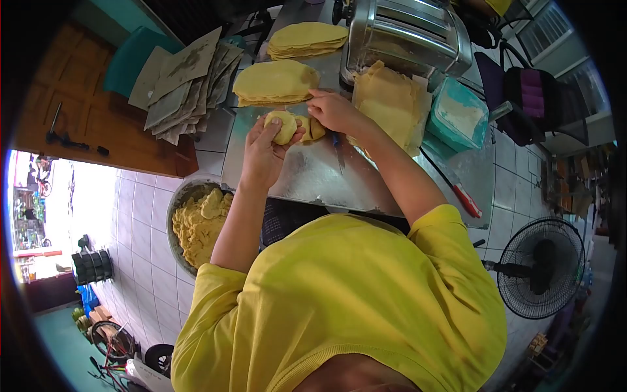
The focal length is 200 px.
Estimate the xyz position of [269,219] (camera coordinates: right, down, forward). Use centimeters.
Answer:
(-12.5, 5.7, 52.4)

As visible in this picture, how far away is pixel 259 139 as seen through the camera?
27.5cm

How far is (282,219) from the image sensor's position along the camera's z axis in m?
0.52

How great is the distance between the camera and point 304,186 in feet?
1.38

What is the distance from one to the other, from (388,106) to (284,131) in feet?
0.72

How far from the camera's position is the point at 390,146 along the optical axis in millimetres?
309

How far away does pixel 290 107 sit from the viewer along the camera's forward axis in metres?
0.43

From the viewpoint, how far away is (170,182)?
42.92 inches

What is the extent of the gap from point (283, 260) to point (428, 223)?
212mm

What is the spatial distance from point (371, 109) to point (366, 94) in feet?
0.11

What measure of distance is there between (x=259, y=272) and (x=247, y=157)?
16.3 cm

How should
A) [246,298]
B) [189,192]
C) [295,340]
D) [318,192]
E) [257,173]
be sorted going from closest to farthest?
[295,340]
[246,298]
[257,173]
[318,192]
[189,192]

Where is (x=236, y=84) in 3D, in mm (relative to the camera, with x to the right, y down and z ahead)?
(-193, -273, 400)

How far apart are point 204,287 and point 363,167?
1.238 ft

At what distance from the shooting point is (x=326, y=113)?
1.099 feet

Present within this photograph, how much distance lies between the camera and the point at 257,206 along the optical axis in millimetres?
311

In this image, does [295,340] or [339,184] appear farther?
[339,184]

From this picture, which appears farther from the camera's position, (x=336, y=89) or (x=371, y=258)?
(x=336, y=89)

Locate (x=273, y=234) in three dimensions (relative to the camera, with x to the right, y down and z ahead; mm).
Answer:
(-112, 95, 514)

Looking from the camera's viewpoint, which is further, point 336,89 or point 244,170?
point 336,89

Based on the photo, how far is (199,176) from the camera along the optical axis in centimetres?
64.1

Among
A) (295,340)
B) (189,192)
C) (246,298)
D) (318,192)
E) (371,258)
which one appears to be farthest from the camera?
(189,192)

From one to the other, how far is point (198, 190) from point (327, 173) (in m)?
0.57
